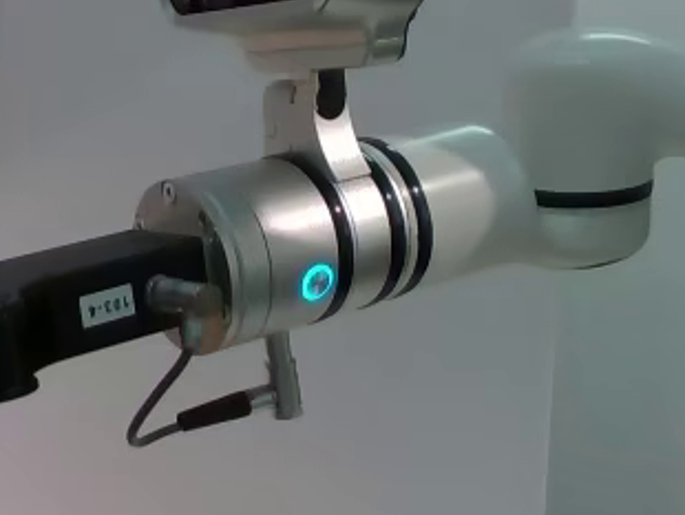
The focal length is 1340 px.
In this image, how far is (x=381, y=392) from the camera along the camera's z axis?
2.910 ft

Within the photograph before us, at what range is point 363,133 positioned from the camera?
35.29 inches

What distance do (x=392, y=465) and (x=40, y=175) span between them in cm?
31.2

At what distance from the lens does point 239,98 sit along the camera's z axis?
0.907m

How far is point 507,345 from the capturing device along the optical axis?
2.888 ft

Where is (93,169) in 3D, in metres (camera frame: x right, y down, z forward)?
(-0.171, -0.061, 0.919)

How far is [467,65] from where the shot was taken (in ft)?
2.920

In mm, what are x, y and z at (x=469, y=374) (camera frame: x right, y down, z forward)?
(82, 76, 882)

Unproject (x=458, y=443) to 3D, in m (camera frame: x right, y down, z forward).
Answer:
(0.075, 0.121, 0.880)

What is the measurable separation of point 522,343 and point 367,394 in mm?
105

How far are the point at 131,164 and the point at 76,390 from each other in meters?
0.159

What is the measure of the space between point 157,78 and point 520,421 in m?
0.334

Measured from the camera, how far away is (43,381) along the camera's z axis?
0.914 m

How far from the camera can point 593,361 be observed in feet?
8.928

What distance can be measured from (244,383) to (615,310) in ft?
6.312

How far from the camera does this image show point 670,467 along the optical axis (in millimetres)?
2706

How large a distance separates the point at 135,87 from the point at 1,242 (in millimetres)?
143

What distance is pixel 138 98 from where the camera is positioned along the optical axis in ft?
3.007
